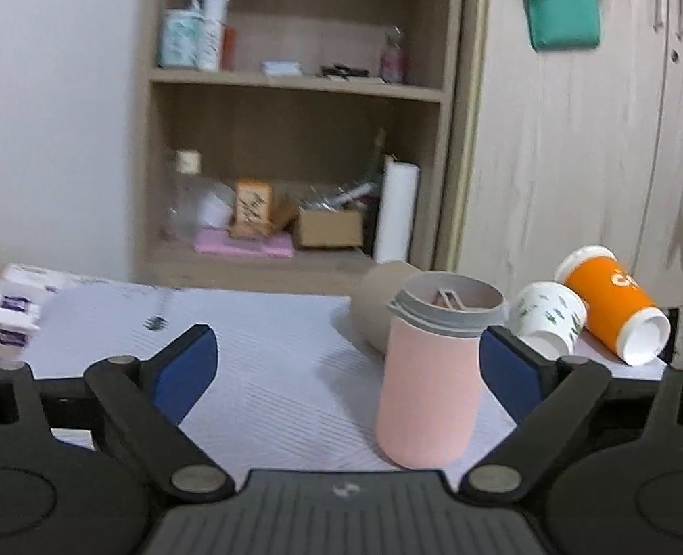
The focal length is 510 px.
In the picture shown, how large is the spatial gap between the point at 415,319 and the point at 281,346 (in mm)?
184

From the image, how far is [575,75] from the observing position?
68.3cm

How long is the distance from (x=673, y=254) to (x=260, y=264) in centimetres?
79.1

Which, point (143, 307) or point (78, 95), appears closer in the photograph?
point (143, 307)

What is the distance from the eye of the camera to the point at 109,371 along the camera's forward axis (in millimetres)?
93

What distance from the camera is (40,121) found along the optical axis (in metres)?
0.952

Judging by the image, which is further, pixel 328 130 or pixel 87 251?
pixel 87 251

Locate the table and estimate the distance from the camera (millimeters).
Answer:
[268,378], 363 millimeters

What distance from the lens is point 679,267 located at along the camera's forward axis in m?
0.856

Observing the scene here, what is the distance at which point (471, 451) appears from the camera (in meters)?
0.305

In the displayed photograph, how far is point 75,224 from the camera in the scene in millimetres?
1048

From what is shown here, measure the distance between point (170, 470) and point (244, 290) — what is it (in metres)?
0.710

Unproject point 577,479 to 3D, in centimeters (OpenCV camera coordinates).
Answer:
(3.1, 2.8, 5.9)

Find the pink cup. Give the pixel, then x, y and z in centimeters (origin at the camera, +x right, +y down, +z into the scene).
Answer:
(428,378), at (4.5, 5.4, 25.9)

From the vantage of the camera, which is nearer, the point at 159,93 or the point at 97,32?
the point at 159,93

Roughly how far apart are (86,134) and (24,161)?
182 mm

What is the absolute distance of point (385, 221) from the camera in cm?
86.0

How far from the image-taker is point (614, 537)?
0.154ft

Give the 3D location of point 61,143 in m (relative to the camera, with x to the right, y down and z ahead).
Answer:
(-0.635, -0.283, 0.979)
